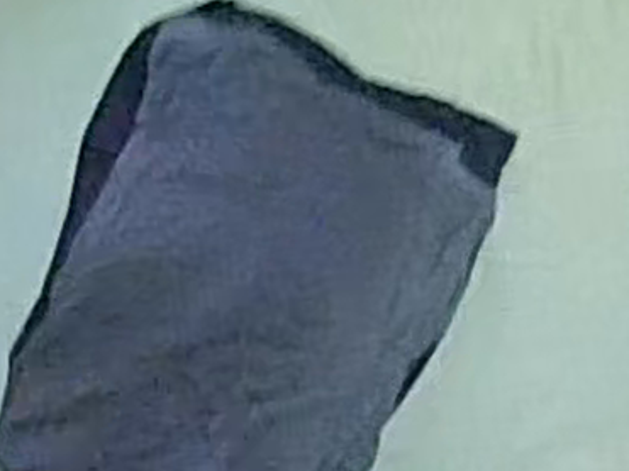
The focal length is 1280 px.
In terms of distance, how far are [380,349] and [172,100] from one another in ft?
0.743

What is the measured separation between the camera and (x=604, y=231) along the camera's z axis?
953mm

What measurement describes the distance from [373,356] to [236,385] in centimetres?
9.8

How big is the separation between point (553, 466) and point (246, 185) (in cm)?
30.7

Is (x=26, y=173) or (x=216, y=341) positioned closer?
(x=216, y=341)

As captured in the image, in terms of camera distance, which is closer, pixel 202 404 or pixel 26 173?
pixel 202 404

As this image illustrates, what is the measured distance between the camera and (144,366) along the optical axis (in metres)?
0.912

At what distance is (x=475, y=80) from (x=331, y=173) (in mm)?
154

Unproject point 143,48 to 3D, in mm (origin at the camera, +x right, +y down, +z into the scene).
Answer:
(-121, -133, 930)

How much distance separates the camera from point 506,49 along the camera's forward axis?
966mm

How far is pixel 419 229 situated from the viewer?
35.33 inches

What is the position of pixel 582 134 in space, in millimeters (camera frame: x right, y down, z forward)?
(201, -76, 954)

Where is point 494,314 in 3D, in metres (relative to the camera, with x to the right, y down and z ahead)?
(0.133, 0.059, 0.946)

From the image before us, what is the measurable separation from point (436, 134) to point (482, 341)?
160mm

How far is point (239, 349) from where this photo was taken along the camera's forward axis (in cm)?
89.9

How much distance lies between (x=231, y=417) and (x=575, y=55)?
371mm

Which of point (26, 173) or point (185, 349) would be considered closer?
point (185, 349)

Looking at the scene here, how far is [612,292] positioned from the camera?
3.119ft

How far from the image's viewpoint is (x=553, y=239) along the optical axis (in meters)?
0.951

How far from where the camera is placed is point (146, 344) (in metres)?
0.909

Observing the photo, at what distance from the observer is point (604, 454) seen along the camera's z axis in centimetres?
93.9
